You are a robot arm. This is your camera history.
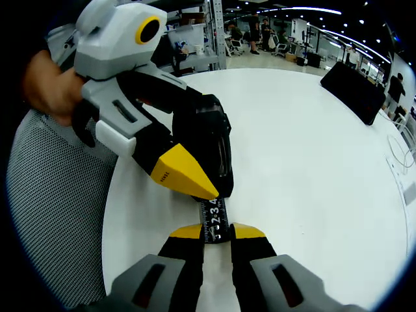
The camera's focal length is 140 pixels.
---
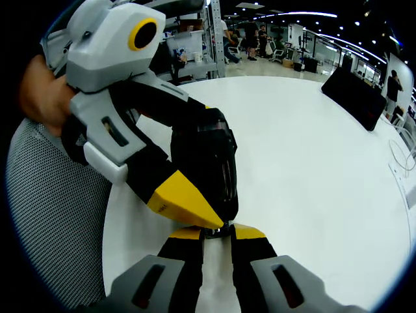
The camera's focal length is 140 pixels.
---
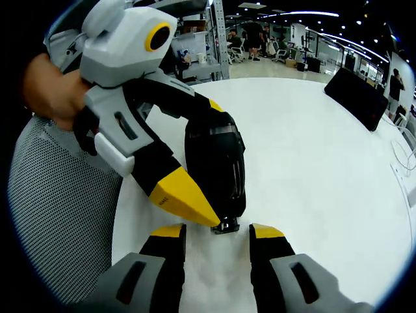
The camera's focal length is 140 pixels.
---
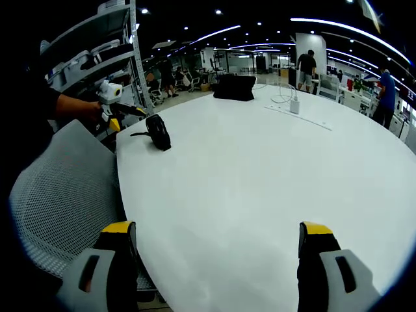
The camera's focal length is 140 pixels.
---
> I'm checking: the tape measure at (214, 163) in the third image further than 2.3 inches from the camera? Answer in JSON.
{"result": true}
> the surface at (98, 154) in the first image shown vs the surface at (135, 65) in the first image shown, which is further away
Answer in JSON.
{"result": "surface at (98, 154) in the first image shown"}
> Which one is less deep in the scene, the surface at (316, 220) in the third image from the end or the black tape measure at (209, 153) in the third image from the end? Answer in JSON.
{"result": "black tape measure at (209, 153) in the third image from the end"}
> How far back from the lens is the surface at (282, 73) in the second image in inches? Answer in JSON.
{"result_in": 103}
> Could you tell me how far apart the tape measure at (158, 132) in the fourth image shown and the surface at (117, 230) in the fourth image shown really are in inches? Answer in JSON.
{"result_in": 12}
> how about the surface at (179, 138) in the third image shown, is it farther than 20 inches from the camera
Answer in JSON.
{"result": false}
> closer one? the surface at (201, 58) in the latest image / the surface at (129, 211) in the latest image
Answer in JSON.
{"result": "surface at (129, 211) in the latest image"}
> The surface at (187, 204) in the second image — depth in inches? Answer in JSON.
{"result_in": 3}
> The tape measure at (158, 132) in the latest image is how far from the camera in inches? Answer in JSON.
{"result_in": 13}
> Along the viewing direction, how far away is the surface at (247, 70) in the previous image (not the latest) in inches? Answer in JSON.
{"result_in": 108}
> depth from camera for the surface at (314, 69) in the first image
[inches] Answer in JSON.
{"result_in": 106}
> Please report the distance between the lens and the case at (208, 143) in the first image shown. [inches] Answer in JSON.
{"result_in": 4}
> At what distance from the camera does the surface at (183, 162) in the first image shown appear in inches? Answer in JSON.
{"result_in": 3}
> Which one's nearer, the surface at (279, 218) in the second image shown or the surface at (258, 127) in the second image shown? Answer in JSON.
{"result": "surface at (279, 218) in the second image shown"}
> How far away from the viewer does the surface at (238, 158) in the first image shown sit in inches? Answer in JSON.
{"result_in": 7}
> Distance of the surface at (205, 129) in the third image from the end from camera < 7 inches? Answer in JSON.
{"result": true}
